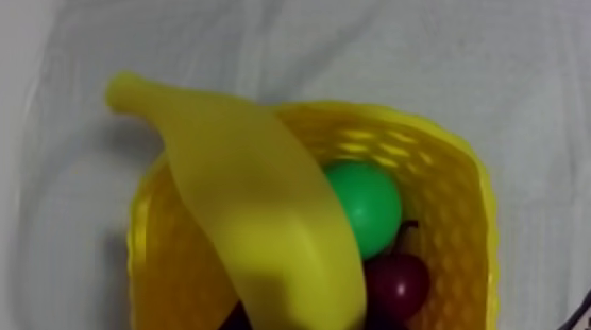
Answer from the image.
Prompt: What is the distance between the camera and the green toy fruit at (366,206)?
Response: Roughly 25.1cm

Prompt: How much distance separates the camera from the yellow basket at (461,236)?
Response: Roughly 21.7cm

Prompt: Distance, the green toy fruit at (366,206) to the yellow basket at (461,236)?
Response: Roughly 6.2cm

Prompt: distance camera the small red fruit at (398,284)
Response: Roughly 25.4cm

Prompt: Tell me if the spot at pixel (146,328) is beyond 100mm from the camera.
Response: Yes

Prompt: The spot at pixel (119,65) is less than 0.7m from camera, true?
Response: Yes

